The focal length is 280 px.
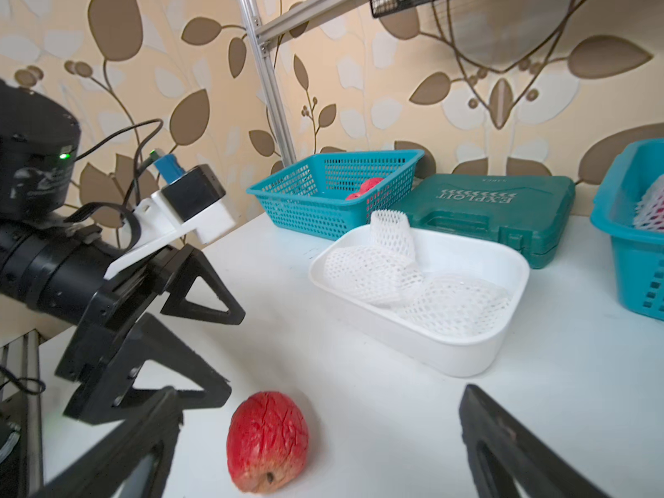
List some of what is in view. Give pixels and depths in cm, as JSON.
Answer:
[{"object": "apple", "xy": [268, 443], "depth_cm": 21.9}]

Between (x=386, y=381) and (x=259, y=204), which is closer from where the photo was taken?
(x=386, y=381)

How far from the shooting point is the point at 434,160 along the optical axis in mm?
624

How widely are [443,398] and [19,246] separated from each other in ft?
1.16

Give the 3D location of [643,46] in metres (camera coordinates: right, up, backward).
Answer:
(0.398, 0.244, -0.378)

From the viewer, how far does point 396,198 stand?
572 mm

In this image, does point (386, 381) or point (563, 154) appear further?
point (563, 154)

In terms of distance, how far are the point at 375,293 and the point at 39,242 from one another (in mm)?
326

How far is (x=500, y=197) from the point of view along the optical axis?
0.46 metres

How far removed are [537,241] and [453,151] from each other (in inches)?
10.99

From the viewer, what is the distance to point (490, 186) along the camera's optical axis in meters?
0.49

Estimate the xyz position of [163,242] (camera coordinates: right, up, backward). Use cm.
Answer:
(-11.5, 0.5, -18.4)

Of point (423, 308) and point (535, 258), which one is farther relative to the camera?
point (535, 258)

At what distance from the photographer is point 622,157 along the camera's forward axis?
360 millimetres

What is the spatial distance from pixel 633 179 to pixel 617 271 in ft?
0.46

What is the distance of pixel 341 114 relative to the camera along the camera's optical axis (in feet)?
2.37

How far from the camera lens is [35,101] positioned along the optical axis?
15.8 centimetres

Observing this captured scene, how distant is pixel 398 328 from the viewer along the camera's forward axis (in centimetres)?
29.9
